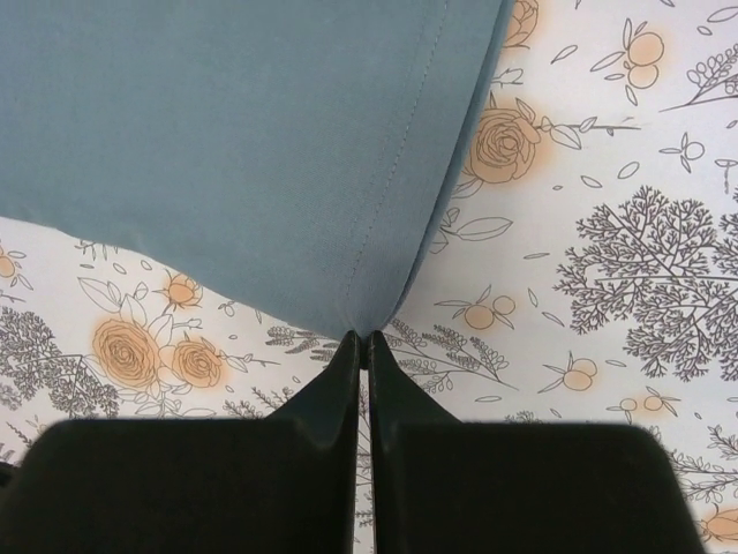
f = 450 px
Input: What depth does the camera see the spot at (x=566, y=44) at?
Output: 14.7 cm
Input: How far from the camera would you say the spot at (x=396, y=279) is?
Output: 18.5 cm
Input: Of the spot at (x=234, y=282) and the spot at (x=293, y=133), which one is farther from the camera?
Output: the spot at (x=234, y=282)
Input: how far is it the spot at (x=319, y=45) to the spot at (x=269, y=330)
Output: 12.0 cm
